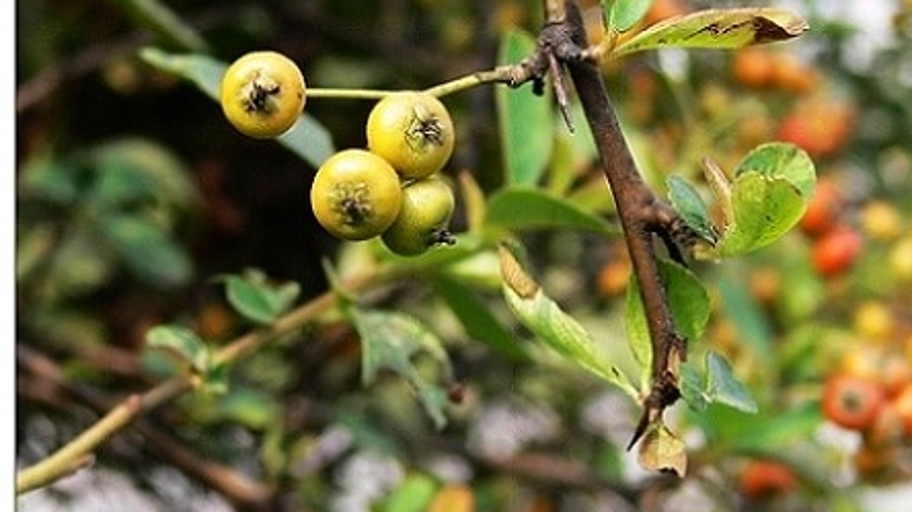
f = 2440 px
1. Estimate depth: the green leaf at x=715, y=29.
20.2 cm, roughly.
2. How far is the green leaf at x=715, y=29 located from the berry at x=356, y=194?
Best guess: 3.3 cm.
